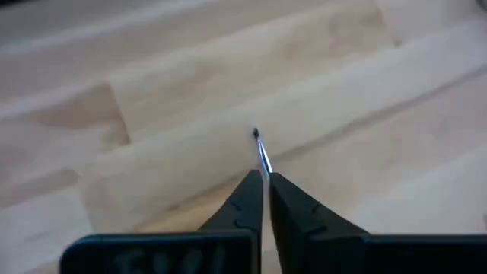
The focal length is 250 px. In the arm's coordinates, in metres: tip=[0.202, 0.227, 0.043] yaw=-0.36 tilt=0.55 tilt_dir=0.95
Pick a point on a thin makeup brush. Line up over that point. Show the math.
Thin makeup brush: at (261, 152)
Where the gripper would land: (252, 183)
Offset right in the image ≈ 0.005 m
Offset up in the image ≈ 0.019 m
Image right, in the arm's axes = (cos(yaw), sin(yaw)) = (cos(-0.36), sin(-0.36)) = (0.936, -0.352)
Image up, in the arm's axes = (-sin(yaw), cos(yaw)) = (0.352, 0.936)
Move = offset right × image right + offset up × image up = 0.005 × (0.936, -0.352) + 0.019 × (0.352, 0.936) = (0.011, 0.016) m
Goal = tip + move = (0.202, 0.227) + (0.011, 0.016) = (0.213, 0.243) m
Length of the move = √(0.011² + 0.016²) = 0.019 m
Already lined up (within 0.02 m)? 0.019 < 0.02, so yes
